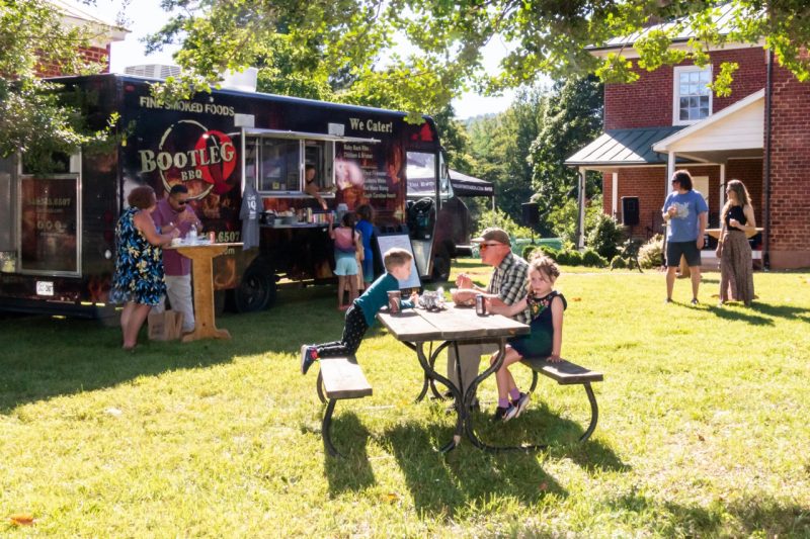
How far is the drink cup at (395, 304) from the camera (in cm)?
627.7
